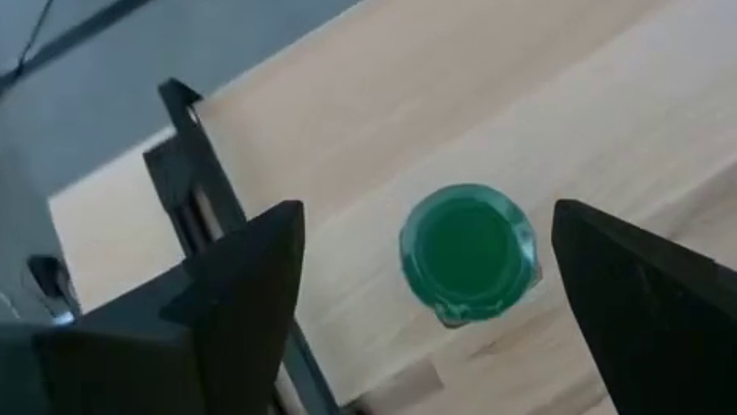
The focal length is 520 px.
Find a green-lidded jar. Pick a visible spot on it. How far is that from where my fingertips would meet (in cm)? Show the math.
Where the fingertips would meet: pixel (436, 227), depth ~ 11.0 cm
Green-lidded jar: pixel (466, 252), depth ~ 16.5 cm
Ahead = object depth - fingertip depth = 16.5 - 11.0 = 5.5 cm
Right of the fingertips ~ 1.5 cm
Down from the fingertips ~ 1.8 cm
Distance = sqrt(ahead**2 + right**2 + down**2) = sqrt(5.5**2 + 1.5**2 + 1.8**2) = 6.0 cm
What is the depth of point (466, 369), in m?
0.388
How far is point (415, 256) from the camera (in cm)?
16.7
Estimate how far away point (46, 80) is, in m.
1.545
